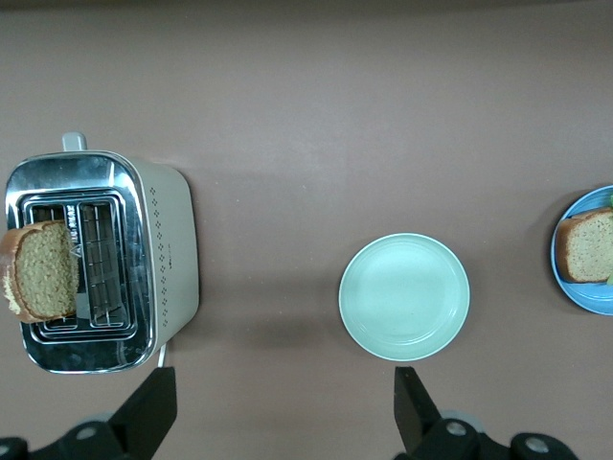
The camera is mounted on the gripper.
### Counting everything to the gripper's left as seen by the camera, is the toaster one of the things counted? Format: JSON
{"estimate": "yes"}

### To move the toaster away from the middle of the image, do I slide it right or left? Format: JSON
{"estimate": "left"}

